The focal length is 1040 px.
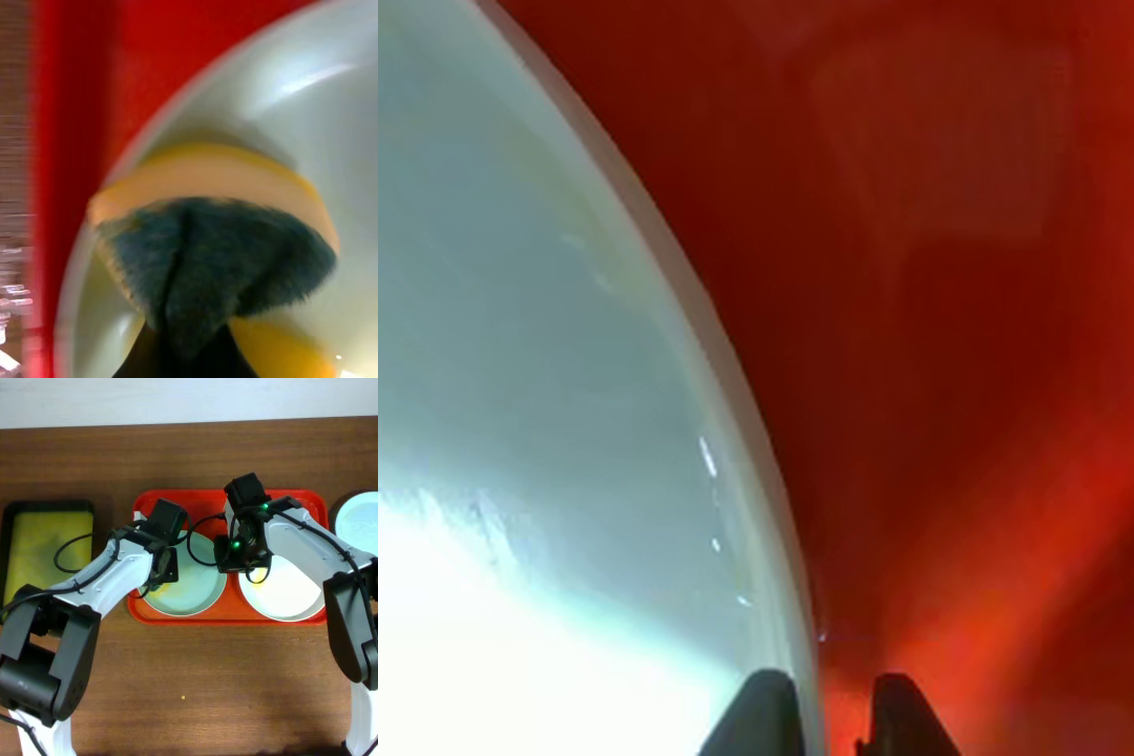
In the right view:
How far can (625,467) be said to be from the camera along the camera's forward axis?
0.108 meters

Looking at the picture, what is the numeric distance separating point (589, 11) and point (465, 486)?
0.052 metres

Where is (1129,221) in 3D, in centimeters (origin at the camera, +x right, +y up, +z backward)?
(3.1, 1.3, -8.3)

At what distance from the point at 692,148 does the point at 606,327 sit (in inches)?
0.79

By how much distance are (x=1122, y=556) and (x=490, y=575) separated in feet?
0.220

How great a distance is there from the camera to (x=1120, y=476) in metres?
0.090

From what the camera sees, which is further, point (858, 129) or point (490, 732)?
point (490, 732)

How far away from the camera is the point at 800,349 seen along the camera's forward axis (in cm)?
9.8

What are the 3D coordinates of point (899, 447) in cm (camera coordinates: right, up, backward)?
(1.4, -0.7, -9.7)

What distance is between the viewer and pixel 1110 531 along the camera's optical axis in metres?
0.091

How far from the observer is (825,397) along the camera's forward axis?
98 mm

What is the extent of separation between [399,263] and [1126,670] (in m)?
0.082

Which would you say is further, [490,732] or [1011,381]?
[490,732]

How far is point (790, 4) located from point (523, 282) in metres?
0.038

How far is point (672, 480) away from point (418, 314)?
32mm

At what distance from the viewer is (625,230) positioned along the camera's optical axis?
10.0 centimetres

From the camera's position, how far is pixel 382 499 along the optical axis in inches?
4.70

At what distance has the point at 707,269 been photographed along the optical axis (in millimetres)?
98

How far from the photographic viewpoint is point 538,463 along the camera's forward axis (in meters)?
0.111

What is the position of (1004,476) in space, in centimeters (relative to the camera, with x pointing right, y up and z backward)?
(2.3, -0.9, -9.4)
